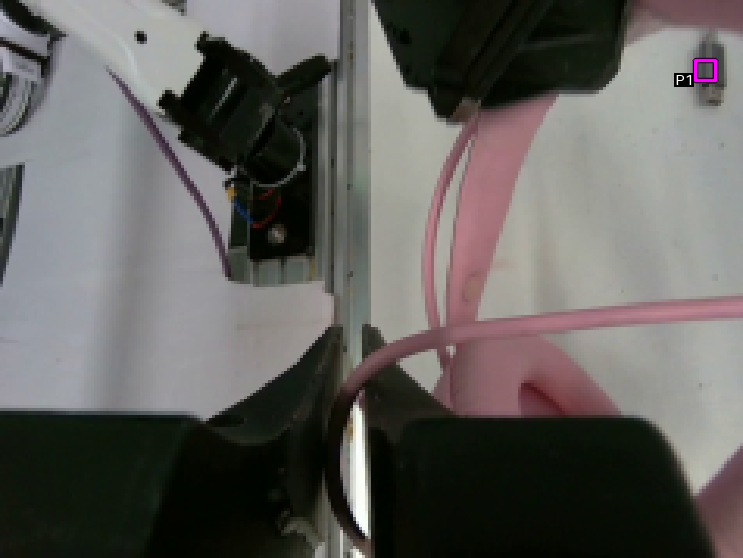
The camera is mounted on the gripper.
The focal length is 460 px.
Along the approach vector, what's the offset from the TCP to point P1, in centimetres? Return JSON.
{"answer_cm": 23.7}
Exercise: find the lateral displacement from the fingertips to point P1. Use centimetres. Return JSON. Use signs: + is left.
{"left_cm": -23.9}
